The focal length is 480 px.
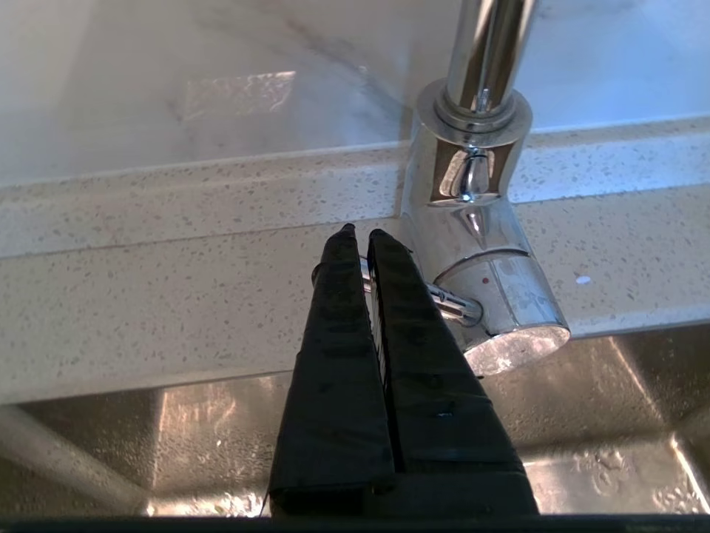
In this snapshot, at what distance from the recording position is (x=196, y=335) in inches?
8.71

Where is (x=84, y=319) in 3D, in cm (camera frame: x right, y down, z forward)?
(-13.0, 2.5, 21.9)

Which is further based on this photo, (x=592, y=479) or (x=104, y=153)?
(x=592, y=479)

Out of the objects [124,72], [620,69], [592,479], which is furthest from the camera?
[592,479]

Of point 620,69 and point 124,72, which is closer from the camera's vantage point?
point 124,72

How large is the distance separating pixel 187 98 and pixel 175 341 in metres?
0.113

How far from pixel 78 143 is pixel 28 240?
0.196 ft

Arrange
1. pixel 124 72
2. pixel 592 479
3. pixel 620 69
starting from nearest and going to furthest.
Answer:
1. pixel 124 72
2. pixel 620 69
3. pixel 592 479

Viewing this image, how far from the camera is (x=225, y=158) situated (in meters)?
0.242

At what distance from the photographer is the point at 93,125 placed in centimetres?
21.5

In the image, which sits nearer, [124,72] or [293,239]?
[124,72]

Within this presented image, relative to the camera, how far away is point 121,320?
22.1cm

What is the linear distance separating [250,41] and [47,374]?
0.566ft

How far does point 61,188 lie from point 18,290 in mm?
55

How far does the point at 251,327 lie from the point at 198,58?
122mm

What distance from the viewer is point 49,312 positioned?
220 millimetres

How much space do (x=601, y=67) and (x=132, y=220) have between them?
25.2 centimetres

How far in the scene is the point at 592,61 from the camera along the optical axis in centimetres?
24.0

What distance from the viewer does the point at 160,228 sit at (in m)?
0.245

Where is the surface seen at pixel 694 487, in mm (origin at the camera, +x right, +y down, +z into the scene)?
(261, 170, 374)

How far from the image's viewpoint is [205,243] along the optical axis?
24.8 centimetres

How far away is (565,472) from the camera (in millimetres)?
380

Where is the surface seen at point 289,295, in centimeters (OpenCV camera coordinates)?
(-3.3, 1.4, 23.5)
